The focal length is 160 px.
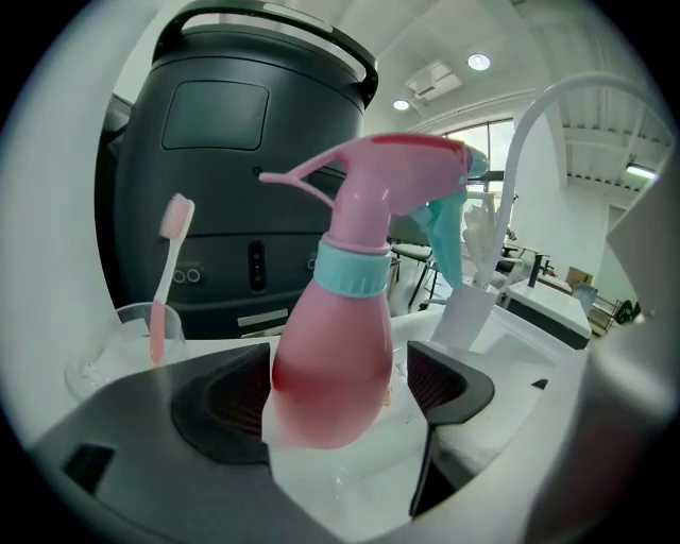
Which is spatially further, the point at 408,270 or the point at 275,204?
the point at 408,270

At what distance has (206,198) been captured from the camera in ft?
0.62

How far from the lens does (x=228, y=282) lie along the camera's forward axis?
9.69 inches

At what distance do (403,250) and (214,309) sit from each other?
145.7 cm

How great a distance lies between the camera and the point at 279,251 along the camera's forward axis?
0.29 metres

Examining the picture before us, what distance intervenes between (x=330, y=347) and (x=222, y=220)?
258mm

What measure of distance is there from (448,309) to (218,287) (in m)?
0.35

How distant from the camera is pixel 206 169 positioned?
176 millimetres

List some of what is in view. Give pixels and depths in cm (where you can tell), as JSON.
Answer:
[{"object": "pink spray bottle", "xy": [337, 352], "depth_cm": 6.8}, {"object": "pink toothbrush", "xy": [170, 266]}, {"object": "clear cup", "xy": [112, 345]}]

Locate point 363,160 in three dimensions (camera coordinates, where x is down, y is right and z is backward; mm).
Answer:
(-47, 10, -61)

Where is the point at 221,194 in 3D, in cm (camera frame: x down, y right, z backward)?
(-11.6, -18.2, -20.1)

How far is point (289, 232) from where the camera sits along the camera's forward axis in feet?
0.94

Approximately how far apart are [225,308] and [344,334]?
0.28m

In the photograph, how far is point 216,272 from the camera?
9.04 inches

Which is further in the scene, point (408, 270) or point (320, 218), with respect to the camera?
point (408, 270)

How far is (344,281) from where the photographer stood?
0.219 feet

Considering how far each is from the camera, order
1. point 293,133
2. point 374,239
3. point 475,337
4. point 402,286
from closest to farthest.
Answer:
point 374,239
point 475,337
point 293,133
point 402,286

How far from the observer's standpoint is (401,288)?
1614 mm
